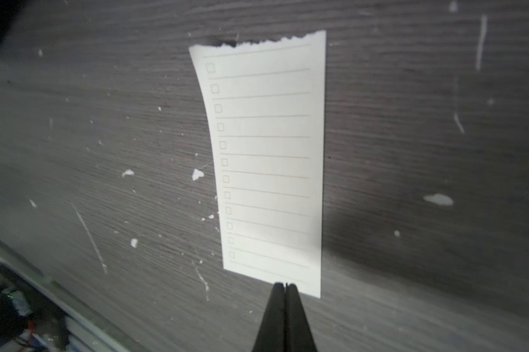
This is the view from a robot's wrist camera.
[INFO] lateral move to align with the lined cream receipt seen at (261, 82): left by 1.6 centimeters
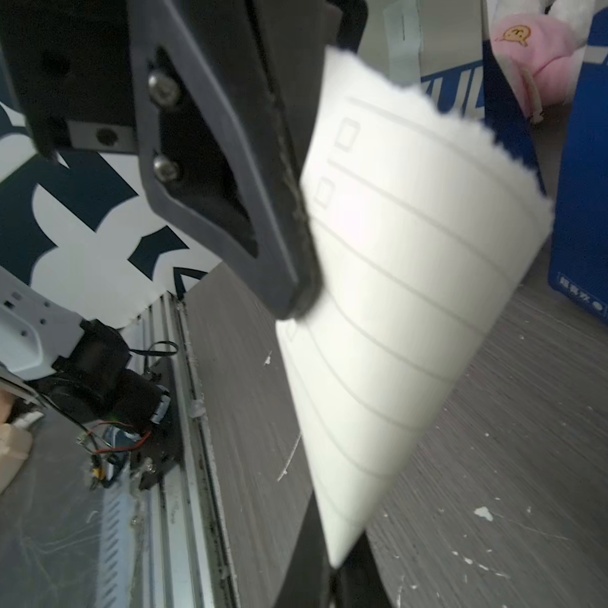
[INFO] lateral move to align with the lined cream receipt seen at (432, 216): right by 1.3 centimeters
